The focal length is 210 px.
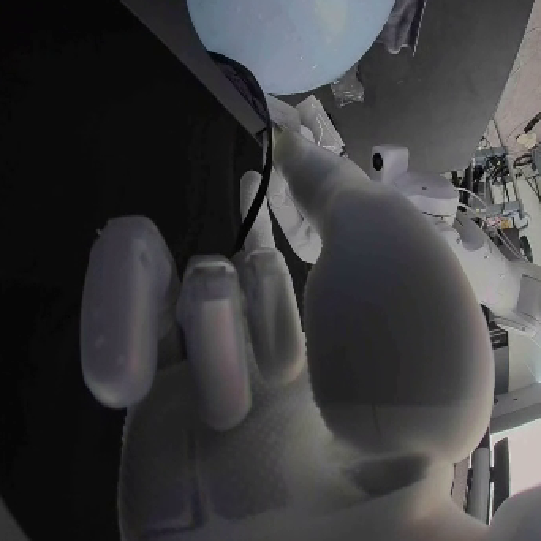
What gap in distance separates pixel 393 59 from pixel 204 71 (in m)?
0.328

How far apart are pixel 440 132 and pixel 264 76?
19.31 inches

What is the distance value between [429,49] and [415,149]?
26.0cm

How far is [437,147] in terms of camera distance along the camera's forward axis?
0.407 meters

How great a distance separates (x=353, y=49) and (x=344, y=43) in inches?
0.50

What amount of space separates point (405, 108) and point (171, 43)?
45.3 centimetres

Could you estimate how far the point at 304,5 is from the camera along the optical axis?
82 mm

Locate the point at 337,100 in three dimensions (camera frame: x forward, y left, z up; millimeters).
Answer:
(339, -124, 261)

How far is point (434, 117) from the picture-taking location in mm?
326

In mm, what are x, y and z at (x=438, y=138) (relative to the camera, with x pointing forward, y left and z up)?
(376, -417, 257)

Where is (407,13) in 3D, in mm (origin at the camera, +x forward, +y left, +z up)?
(163, -183, 287)

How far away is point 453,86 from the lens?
0.796 feet

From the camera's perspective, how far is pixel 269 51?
0.114 metres

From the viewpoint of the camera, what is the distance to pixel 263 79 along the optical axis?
13.7cm

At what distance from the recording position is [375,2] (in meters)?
0.081

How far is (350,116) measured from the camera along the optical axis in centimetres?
37.1

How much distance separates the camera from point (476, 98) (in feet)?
0.794

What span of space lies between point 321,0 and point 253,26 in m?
0.045
